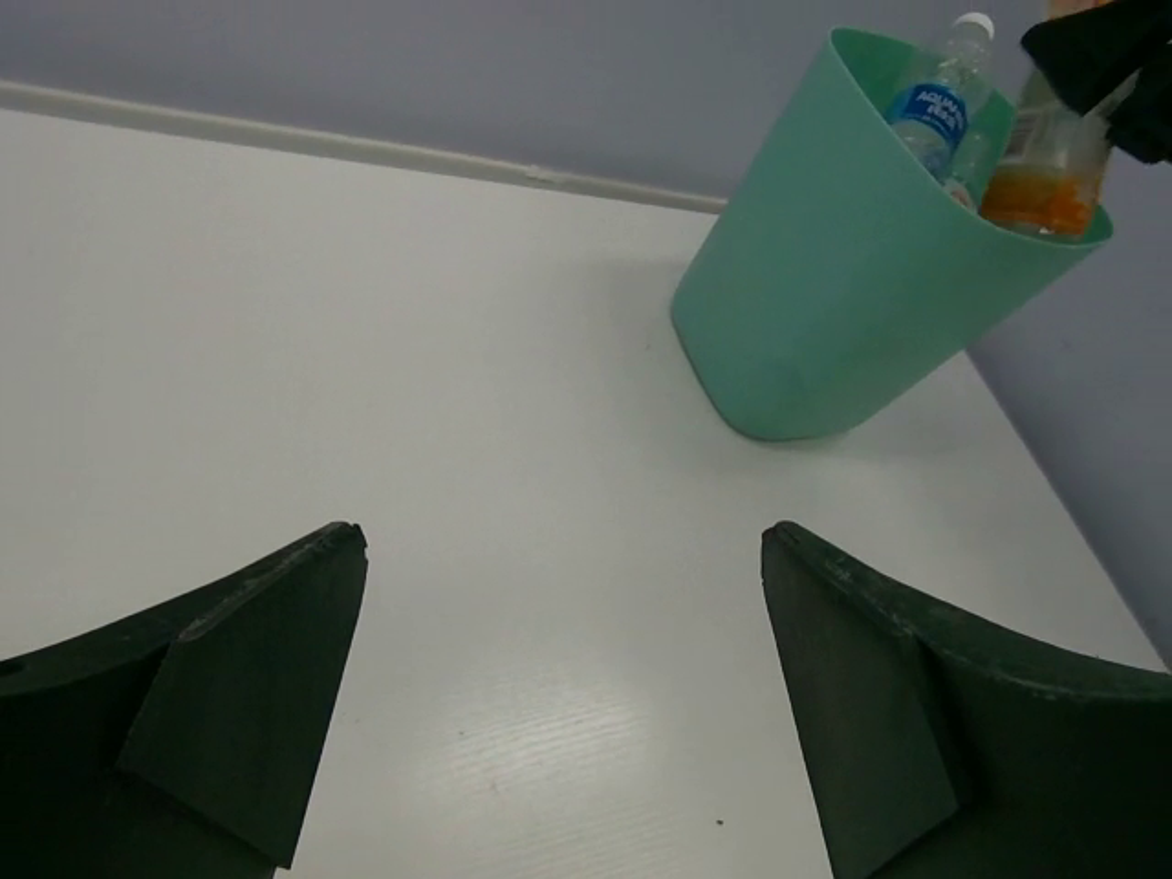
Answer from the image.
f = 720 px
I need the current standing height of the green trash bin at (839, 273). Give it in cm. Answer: I'd say 25.4 cm.
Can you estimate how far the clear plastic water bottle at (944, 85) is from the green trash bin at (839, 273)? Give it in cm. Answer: That's roughly 15.9 cm.
